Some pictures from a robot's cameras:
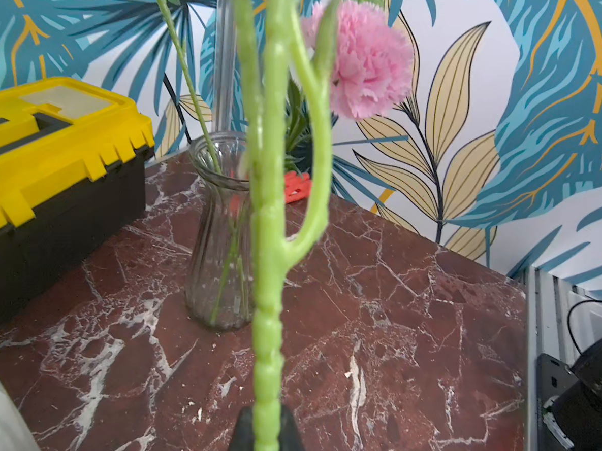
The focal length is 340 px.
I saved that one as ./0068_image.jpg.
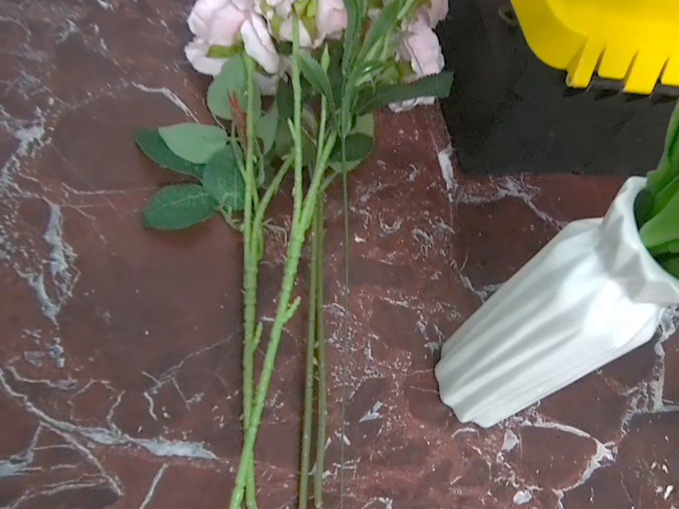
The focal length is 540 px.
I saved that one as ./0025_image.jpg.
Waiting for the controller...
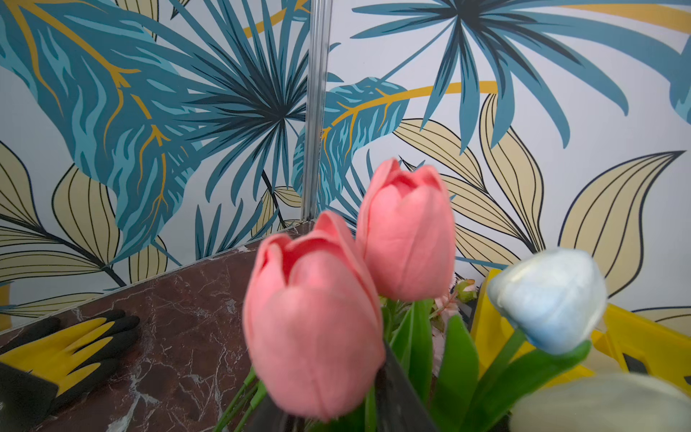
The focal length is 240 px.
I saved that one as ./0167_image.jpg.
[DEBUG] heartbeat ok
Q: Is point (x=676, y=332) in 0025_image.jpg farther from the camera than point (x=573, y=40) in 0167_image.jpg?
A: Yes
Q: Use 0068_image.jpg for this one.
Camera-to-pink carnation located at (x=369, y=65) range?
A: 0.188 m
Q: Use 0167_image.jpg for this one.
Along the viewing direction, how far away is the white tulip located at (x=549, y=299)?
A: 0.095 m
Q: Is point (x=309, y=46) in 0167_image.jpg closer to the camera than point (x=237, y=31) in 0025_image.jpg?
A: No
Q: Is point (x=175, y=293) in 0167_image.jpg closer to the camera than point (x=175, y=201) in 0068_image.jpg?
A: Yes
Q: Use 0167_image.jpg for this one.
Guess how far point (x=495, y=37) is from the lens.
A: 0.347 m
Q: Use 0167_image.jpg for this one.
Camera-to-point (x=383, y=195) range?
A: 0.077 m
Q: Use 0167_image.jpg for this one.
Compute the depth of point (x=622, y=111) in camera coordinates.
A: 0.282 m
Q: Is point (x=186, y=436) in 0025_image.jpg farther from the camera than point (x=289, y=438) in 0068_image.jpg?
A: Yes
